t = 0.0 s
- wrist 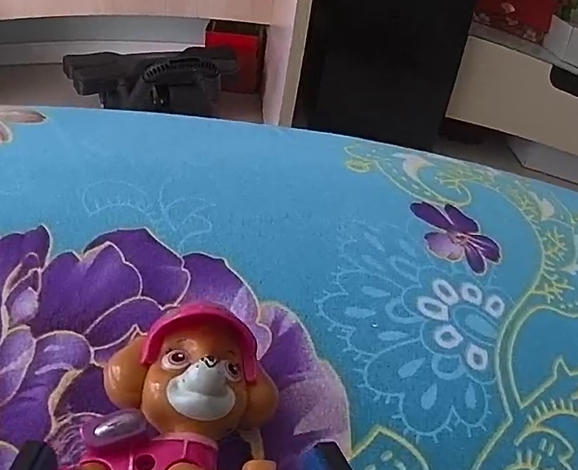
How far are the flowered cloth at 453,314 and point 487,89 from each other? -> ~1.15 metres
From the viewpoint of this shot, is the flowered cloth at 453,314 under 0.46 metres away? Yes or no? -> yes
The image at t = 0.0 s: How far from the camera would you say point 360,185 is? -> ~0.25 metres
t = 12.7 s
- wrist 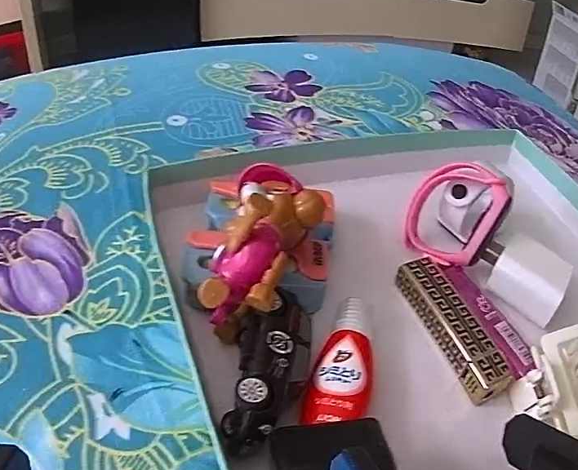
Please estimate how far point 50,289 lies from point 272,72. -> ~0.29 metres
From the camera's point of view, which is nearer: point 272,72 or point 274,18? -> point 272,72
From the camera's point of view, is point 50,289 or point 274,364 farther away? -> point 50,289
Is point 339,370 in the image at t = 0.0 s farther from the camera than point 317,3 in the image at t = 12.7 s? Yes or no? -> no
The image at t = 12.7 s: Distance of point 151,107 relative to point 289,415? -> ~0.28 metres
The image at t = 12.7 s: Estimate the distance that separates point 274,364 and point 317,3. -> ~1.42 metres
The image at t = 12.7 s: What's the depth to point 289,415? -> ~0.19 metres
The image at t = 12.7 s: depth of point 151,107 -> ~0.38 metres
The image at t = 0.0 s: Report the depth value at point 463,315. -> ~0.20 metres
